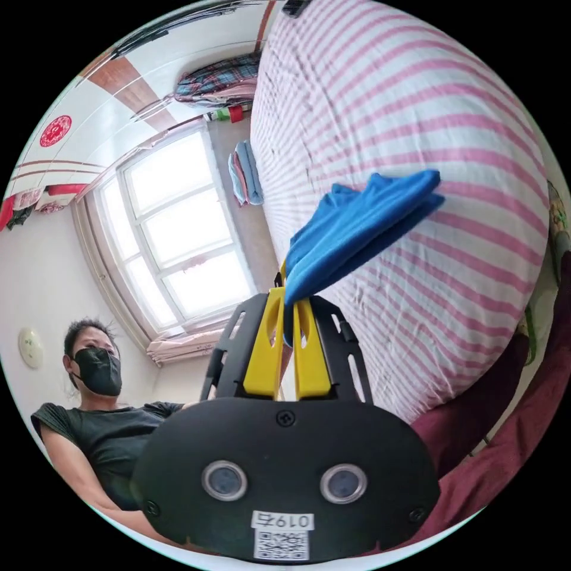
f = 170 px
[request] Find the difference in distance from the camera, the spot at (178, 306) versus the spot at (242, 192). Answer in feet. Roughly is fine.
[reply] 5
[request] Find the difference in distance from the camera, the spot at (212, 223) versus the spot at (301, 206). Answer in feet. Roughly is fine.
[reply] 7
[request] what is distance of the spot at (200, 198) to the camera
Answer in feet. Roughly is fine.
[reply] 9
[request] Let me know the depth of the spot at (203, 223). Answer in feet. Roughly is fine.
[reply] 9
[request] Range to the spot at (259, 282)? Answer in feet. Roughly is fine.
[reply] 11
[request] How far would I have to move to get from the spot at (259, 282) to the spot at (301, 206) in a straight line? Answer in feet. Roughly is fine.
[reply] 9
